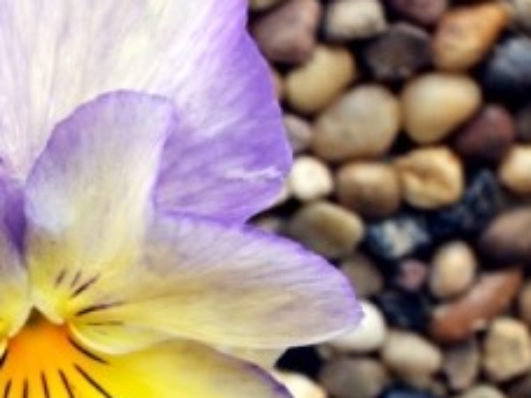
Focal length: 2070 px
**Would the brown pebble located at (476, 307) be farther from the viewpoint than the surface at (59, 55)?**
yes

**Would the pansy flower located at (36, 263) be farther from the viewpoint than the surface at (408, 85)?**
no

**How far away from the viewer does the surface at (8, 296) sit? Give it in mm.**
It's 173 mm away.

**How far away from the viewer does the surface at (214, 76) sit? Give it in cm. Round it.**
About 17 cm from the camera.

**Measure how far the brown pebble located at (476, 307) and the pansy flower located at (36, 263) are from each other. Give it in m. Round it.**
About 0.17 m.

